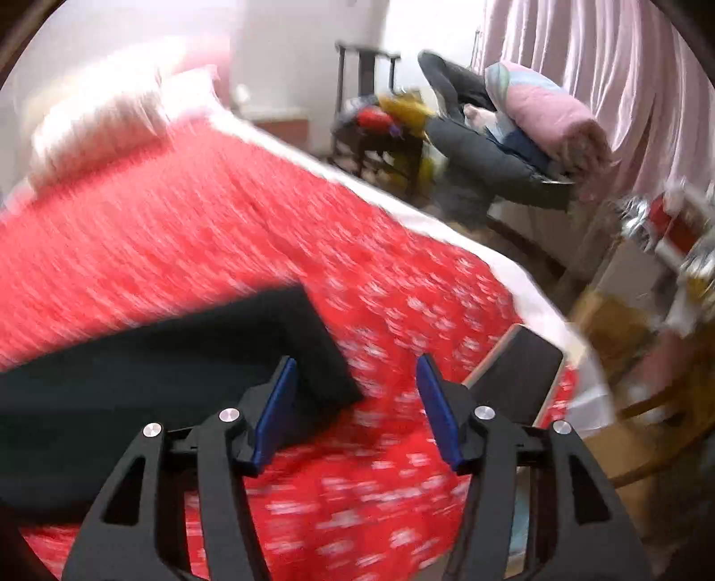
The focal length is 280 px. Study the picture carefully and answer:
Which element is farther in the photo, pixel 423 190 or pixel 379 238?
pixel 423 190

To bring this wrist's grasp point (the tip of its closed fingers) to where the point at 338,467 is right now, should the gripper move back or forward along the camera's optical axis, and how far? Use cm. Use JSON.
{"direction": "forward", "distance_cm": 3.0}

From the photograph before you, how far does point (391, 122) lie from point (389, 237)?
3.678 feet

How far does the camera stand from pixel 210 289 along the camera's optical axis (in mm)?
272

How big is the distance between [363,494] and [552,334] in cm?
27.8

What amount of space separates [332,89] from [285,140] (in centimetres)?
63.6

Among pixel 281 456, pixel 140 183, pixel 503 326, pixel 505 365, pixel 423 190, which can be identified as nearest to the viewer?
pixel 281 456

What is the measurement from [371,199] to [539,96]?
596mm

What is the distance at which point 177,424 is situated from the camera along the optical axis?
0.480ft

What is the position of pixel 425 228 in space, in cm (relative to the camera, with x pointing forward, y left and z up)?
(40.9, -10.5, 9.8)

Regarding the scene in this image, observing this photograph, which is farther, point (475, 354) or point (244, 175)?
point (244, 175)

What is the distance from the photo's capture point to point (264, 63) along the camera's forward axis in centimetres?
125.6

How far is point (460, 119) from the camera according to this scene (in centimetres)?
84.7

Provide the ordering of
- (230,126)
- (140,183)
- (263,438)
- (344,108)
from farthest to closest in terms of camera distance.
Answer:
(344,108) → (230,126) → (140,183) → (263,438)

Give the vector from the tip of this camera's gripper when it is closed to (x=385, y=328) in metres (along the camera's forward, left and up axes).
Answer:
(0.100, -0.022, 0.006)

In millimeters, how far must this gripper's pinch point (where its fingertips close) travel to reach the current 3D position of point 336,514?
104

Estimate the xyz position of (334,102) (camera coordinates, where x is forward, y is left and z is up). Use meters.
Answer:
(1.698, 0.172, 1.408)

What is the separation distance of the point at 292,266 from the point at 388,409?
0.194 m

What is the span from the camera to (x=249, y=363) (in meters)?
0.185

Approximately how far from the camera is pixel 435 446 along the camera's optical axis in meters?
0.176

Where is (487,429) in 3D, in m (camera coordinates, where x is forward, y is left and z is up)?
(0.066, -0.037, -0.039)

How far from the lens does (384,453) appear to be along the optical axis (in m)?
0.172

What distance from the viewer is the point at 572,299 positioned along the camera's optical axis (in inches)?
39.47

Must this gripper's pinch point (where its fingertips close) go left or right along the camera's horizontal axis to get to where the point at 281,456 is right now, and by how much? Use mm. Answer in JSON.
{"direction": "left", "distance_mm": 52}

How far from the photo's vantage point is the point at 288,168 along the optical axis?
1.827 feet

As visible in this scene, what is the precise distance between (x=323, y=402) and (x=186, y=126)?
1.487 m
